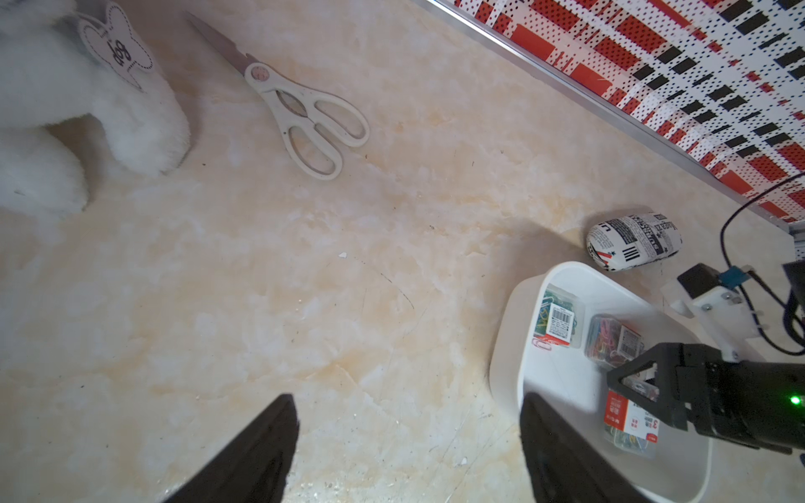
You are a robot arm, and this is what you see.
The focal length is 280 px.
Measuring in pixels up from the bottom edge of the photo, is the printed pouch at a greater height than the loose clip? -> Yes.
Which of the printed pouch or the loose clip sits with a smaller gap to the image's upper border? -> The printed pouch.
